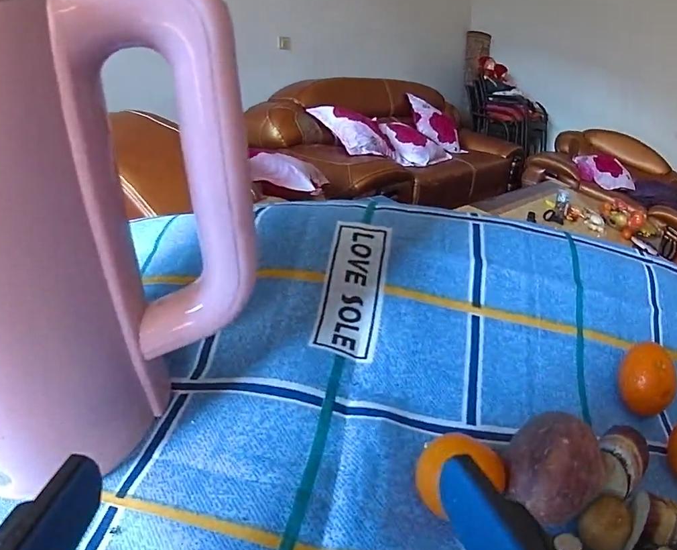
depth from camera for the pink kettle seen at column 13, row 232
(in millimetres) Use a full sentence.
The depth of the pink kettle seen at column 13, row 232 is 102 mm.
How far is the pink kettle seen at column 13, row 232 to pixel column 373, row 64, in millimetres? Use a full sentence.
The pink kettle seen at column 13, row 232 and pixel column 373, row 64 sit about 3309 mm from each other.
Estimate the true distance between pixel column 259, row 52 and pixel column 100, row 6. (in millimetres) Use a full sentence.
The straight-line distance between pixel column 259, row 52 and pixel column 100, row 6 is 2517 mm.
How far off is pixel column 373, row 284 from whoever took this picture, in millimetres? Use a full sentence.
From the look of it, pixel column 373, row 284 is 252 mm from the camera.
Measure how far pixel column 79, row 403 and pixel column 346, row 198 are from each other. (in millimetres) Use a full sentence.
The Euclidean distance from pixel column 79, row 403 to pixel column 346, row 198 measures 1716 mm.
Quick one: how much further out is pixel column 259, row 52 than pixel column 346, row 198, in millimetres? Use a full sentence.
The additional distance from the camera to pixel column 259, row 52, beyond pixel column 346, row 198, is 428 mm.
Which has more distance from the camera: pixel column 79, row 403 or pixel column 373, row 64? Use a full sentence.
Given pixel column 373, row 64 and pixel column 79, row 403, the farther one from the lens is pixel column 373, row 64.
